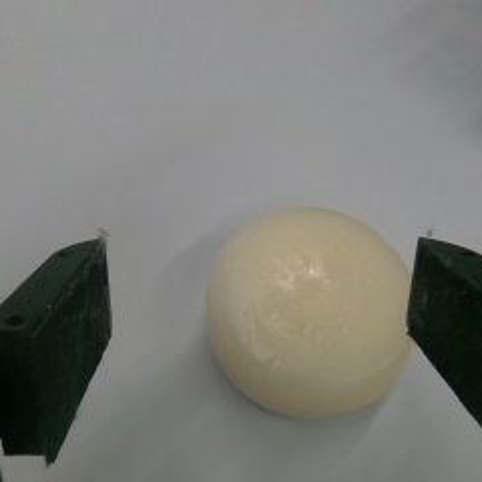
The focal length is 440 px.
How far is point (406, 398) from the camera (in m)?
0.148
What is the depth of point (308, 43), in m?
0.256
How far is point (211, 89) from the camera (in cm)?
22.9
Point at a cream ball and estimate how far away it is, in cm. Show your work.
Position in the image: (308, 292)
Opposite edges: (305, 209), (311, 416)
Size in pixels = √((311 − 305)² + (416 − 209)²) = 207 px
Actual size ≈ 6.5 cm
Distance = focal length × actual size ÷ size in pixels = 440 × 6.5 ÷ 207 = 13.8 cm
